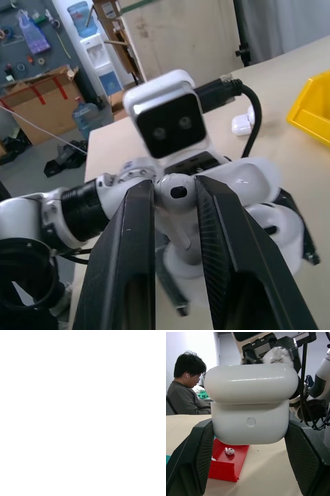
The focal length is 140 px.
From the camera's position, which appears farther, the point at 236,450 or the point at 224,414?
the point at 236,450

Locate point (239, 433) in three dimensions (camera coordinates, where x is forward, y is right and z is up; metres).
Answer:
(0.087, -0.006, -0.013)

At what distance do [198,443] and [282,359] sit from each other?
0.394ft

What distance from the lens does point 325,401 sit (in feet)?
1.088

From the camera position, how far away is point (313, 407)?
333mm

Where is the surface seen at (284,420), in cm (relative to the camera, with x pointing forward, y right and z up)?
(8.6, 2.2, -0.4)

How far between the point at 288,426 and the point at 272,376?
0.118 feet

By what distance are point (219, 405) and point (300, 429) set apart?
50 millimetres

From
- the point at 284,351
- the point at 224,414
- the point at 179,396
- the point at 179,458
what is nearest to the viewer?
the point at 179,458

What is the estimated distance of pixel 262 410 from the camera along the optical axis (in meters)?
0.083

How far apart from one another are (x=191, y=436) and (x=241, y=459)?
247 millimetres

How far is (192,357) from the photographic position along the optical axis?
36.13 inches

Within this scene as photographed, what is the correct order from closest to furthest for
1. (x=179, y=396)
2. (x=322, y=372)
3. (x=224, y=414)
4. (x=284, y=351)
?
(x=224, y=414), (x=284, y=351), (x=322, y=372), (x=179, y=396)

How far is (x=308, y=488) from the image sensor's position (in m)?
0.068

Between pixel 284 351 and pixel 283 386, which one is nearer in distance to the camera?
pixel 283 386

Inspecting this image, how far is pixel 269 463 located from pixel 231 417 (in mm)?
244

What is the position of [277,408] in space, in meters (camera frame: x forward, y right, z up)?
(0.084, 0.018, 0.003)

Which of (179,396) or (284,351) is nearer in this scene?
(284,351)

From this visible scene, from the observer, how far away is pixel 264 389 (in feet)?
0.241

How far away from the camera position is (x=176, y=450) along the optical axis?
63mm

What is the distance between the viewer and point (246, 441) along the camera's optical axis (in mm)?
90

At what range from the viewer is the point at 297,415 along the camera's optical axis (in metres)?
0.362
